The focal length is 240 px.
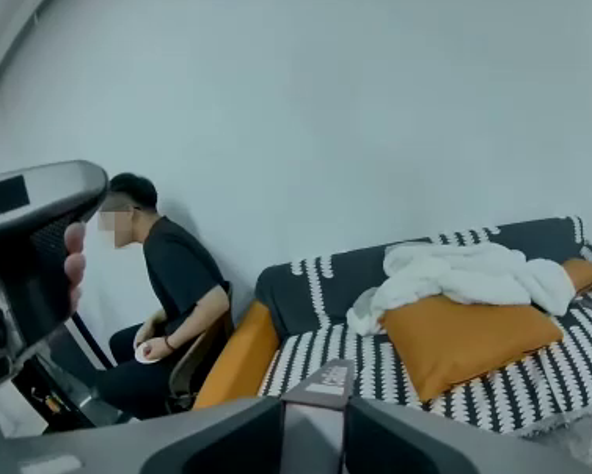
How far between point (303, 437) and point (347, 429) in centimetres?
1.9

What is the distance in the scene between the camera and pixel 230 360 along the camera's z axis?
0.657 metres

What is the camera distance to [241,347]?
713 mm

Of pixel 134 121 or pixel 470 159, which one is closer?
pixel 470 159

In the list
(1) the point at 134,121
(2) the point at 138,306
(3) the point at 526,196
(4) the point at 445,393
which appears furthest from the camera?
(2) the point at 138,306

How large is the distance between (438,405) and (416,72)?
1.051m

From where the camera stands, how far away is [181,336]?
69.6 cm

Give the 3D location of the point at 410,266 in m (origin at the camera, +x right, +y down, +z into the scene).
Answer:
(0.391, 0.090, 0.764)

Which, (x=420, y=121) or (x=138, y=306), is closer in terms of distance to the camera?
(x=420, y=121)

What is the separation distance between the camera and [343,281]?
895 millimetres

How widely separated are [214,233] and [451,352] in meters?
0.977

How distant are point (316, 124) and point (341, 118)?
0.091 m

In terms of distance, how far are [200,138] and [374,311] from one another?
95.4cm

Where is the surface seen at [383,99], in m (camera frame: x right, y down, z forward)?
(0.296, -0.492, 0.781)

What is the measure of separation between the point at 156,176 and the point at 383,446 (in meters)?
1.236

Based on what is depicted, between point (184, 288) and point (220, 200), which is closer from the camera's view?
point (184, 288)

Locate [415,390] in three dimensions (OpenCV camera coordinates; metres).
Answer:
(0.308, 0.387, 0.495)

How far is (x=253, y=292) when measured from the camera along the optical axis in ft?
3.483

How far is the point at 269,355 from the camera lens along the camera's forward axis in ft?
2.668

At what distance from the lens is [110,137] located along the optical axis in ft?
3.408

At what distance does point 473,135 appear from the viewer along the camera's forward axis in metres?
0.739

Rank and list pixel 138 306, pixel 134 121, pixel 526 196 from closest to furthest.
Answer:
1. pixel 526 196
2. pixel 134 121
3. pixel 138 306

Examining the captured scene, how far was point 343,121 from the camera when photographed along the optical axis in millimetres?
831
